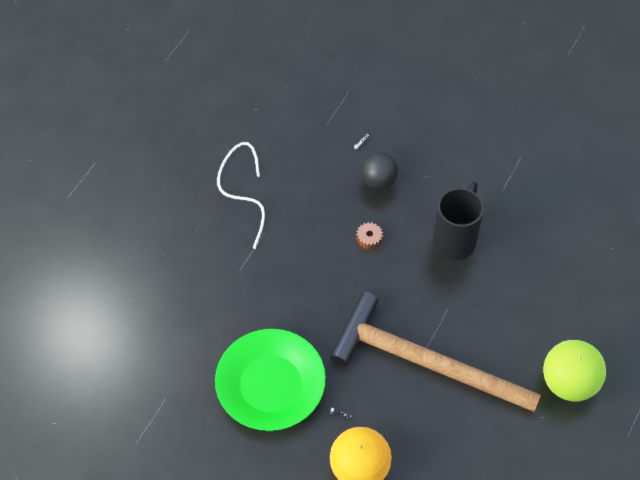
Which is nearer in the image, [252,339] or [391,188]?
[252,339]

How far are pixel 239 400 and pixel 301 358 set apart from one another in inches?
4.14

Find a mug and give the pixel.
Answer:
(461, 213)

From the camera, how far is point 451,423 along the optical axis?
1560 mm

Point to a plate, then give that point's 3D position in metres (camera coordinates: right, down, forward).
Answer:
[270,379], at (-0.069, 0.195, 1.591)

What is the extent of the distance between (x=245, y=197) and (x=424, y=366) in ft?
1.272

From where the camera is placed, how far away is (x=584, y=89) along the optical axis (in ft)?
6.080

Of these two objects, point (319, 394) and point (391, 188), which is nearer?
point (319, 394)

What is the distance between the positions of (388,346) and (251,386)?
19.9 centimetres

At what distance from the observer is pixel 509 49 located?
6.226 ft

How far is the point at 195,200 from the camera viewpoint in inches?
68.87

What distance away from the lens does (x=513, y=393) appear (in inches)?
61.23

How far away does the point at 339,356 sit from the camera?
1.584 m

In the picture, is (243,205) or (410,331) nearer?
(410,331)

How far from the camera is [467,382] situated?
1.574 metres

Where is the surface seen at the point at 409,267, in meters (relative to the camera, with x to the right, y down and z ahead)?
(0.132, 0.041, 1.686)

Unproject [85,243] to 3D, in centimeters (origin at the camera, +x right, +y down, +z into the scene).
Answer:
(-35.2, 0.5, 171.2)

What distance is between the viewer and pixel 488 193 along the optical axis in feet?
5.746

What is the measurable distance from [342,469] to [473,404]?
0.732 ft
